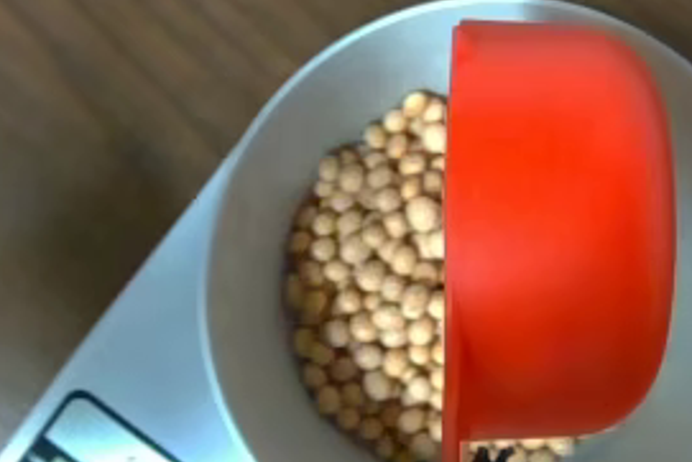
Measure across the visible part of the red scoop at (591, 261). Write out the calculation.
Real size ≈ 2.7 cm
Edges: (447, 260), (674, 262)
Size in pixels = √((674 − 447)² + (262 − 260)²) = 227 px
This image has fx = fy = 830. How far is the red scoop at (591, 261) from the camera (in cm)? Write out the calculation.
Distance from the camera = focal length × real size ÷ size in pixels = 830 × 2.7 ÷ 227 = 9.9 cm
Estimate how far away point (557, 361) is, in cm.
9.3
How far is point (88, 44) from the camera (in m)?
0.24
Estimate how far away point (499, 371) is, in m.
0.09
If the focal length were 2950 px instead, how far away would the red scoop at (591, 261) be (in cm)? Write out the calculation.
Distance from the camera = focal length × real size ÷ size in pixels = 2950 × 2.7 ÷ 227 = 35.1 cm
